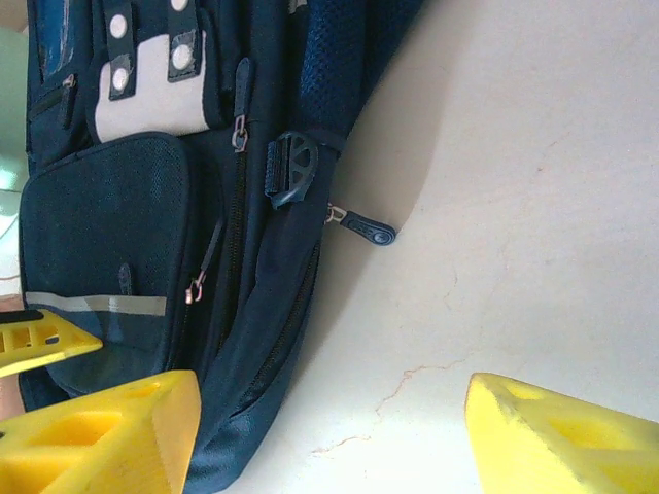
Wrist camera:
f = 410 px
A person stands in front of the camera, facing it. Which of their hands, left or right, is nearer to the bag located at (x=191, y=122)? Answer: right
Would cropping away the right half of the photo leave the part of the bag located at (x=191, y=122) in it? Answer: yes
